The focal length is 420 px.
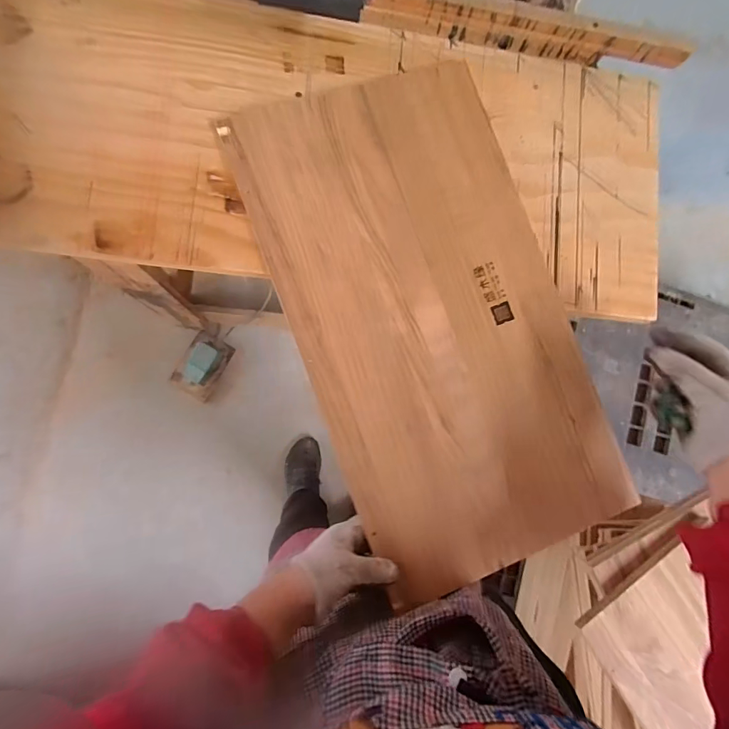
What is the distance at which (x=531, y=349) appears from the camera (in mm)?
472

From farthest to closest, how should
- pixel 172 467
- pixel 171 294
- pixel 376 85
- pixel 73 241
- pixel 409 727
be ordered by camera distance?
pixel 172 467 > pixel 171 294 > pixel 376 85 > pixel 73 241 > pixel 409 727

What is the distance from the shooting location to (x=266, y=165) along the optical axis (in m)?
0.45

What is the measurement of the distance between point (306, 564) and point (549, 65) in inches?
25.30

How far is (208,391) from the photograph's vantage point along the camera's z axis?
1193mm

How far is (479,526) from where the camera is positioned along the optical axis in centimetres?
43.9

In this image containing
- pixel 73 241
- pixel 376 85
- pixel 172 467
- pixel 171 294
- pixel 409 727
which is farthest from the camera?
pixel 172 467

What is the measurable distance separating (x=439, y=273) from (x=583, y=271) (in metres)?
0.18

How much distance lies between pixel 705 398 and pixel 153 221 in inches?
21.69

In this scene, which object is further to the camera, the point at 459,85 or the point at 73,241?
the point at 459,85

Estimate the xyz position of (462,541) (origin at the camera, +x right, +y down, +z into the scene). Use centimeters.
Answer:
(10.2, 18.5, 43.3)

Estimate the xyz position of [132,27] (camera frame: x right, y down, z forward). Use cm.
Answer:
(-25.4, -36.9, 46.9)

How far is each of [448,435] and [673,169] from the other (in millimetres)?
1580

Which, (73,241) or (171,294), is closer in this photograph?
(73,241)

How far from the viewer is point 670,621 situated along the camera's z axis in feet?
2.21

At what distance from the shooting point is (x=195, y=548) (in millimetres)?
1135

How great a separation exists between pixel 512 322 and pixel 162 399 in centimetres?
104.8

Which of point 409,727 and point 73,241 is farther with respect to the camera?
point 73,241

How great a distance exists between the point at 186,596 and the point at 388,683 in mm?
986

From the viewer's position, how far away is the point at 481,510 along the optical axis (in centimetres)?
44.2

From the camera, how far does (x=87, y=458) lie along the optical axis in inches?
45.00

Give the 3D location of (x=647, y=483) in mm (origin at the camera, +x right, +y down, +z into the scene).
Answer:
(812, 342, 1189)

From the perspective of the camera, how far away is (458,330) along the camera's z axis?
1.519 ft
